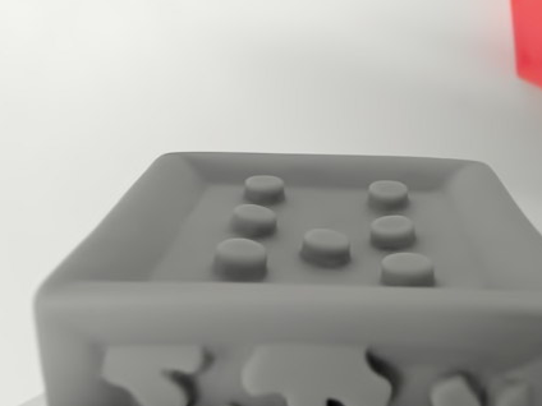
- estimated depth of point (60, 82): 30 centimetres
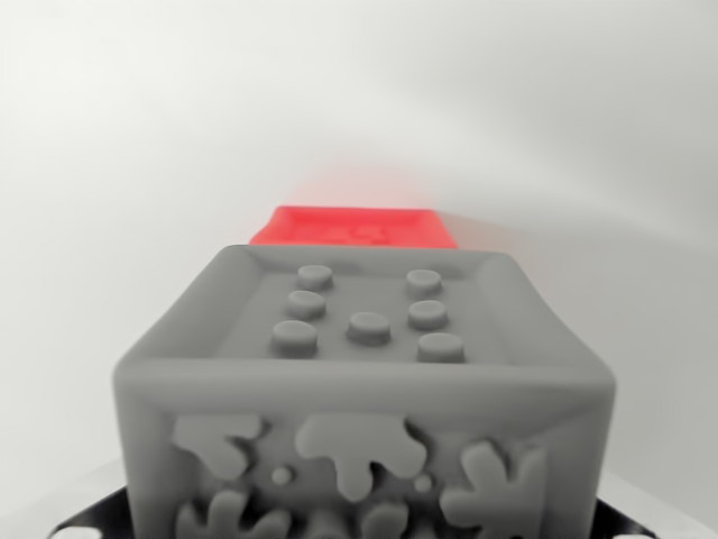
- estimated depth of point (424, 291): 9 centimetres
